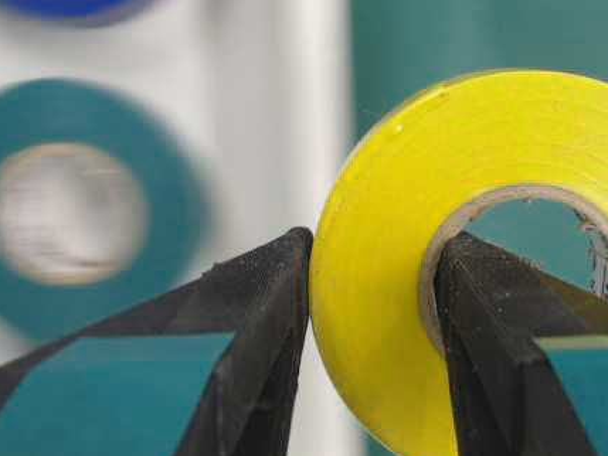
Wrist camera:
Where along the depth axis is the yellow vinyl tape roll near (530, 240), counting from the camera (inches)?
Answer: approx. 9.8 in
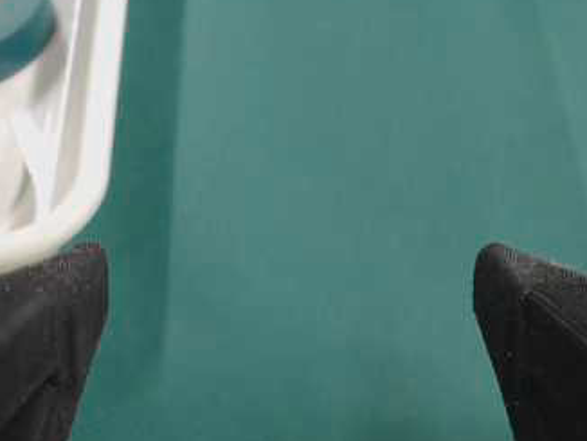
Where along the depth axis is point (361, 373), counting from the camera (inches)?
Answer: approx. 13.3 in
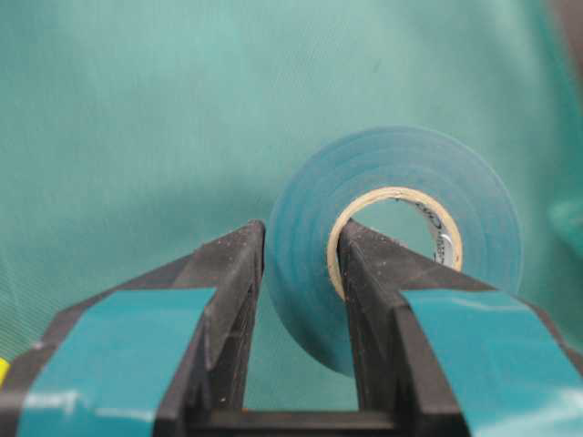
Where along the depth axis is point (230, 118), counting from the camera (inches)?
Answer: approx. 9.4 in
